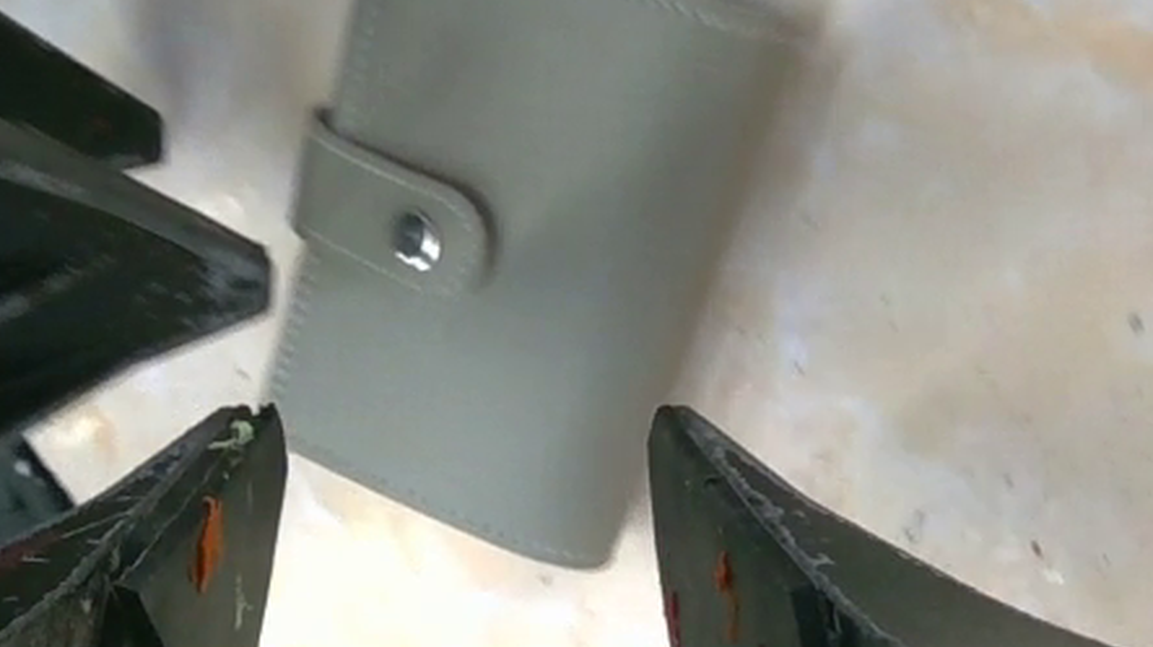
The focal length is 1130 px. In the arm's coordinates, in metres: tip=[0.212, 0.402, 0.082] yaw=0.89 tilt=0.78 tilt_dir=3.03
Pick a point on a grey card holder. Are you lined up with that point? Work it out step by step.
Grey card holder: pixel (533, 133)
Where the gripper would land if lowered vertically: (591, 342)
Error right in the image ≈ -0.010 m
Error up in the image ≈ 0.034 m
Image right, in the arm's axes = (cos(yaw), sin(yaw)) = (cos(0.89), sin(0.89)) = (0.629, 0.777)
Image up, in the arm's axes = (-sin(yaw), cos(yaw)) = (-0.777, 0.629)
Move = error right · image right + error up · image up = -0.010 · (0.629, 0.777) + 0.034 · (-0.777, 0.629) = (-0.033, 0.014) m
New position = tip + move = (0.212, 0.402) + (-0.033, 0.014) = (0.179, 0.416) m
Length of the move = √((-0.033)² + 0.014²) = 0.036 m
Lined up (within 0.02 m)? 0.036 ≥ 0.02, so no
